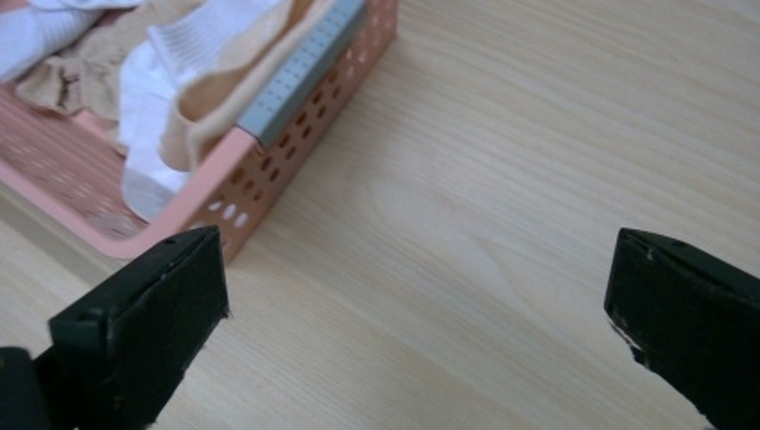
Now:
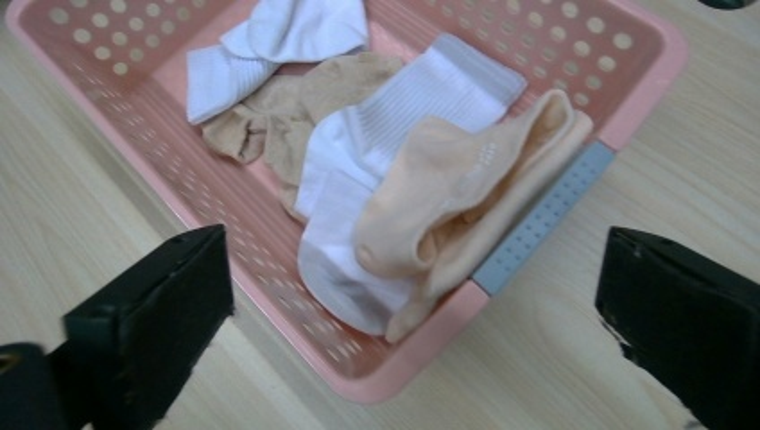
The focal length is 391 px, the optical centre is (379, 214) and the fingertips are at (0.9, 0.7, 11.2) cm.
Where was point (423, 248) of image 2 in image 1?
[190, 107]
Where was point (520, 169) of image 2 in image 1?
[286, 34]
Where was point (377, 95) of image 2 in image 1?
[186, 20]
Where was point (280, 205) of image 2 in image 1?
[109, 147]
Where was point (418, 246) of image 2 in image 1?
[179, 103]
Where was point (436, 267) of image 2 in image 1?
[201, 121]
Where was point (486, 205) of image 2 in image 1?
[254, 65]
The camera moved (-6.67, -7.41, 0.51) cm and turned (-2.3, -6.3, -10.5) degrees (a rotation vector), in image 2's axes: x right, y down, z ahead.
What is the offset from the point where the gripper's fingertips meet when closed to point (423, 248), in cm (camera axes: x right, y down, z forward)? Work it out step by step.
In image 1: (190, 107)
Lens distortion: small
Without the rotation = (190, 107) rotated by (2.3, 6.3, 10.5) degrees = (261, 67)
Shift in y = 67 − 248 = -181 px
Pixels from centre = 67 − 214 = -147 px
Depth = (focal length × move down − pixels from centre × move ahead) ÷ shift = (391 × (-7.41) − (-147) × 0.51) ÷ (-181) = (-2897.31 − (-74.97)) ÷ (-181) = -2822.34 ÷ (-181) = 15.6 cm
Right of the camera = (x − centre x) × depth ÷ focal length = (423 − 379) × 15.6 ÷ 391 = 1.8 cm
Down from the camera = (y − centre y) × depth ÷ focal length = (248 − 214) × 15.6 ÷ 391 = 1.4 cm
From the fingertips = (right, down, depth) − fingertips = (1.8, 1.4, 15.6) − (0.9, 0.7, 11.2) = (0.9, 0.7, 4.4) cm
Would the fingertips close on that exact spot? no
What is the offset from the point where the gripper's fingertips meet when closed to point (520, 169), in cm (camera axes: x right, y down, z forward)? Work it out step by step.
In image 1: (286, 34)
Lens distortion: small
Without the rotation = (286, 34) rotated by (2.3, 6.3, 10.5) degrees = (364, 7)
Shift in y = 7 − 169 = -162 px
Pixels from centre = 7 − 214 = -207 px
Depth = (focal length × move down − pixels from centre × move ahead) ÷ shift = (391 × (-7.41) − (-207) × 0.51) ÷ (-162) = (-2897.31 − (-105.57)) ÷ (-162) = -2791.74 ÷ (-162) = 17.2 cm
Right of the camera = (x − centre x) × depth ÷ focal length = (520 − 379) × 17.2 ÷ 391 = 6.2 cm
Down from the camera = (y − centre y) × depth ÷ focal length = (169 − 214) × 17.2 ÷ 391 = -2.0 cm
From the fingertips = (right, down, depth) − fingertips = (6.2, -2.0, 17.2) − (0.9, 0.7, 11.2) = (5.3, -2.7, 6.0) cm
Would the fingertips close on that exact spot? no
